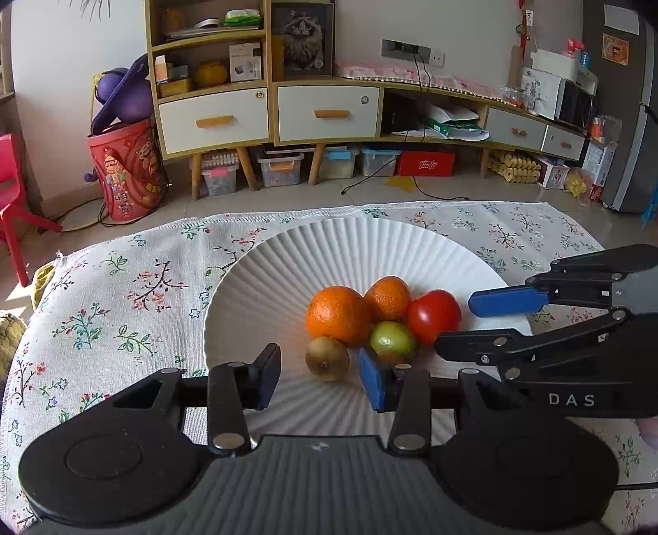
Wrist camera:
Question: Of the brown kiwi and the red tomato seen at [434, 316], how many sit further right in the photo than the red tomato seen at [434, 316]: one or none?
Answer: none

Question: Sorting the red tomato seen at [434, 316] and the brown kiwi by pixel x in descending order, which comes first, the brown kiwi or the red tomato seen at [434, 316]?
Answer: the red tomato

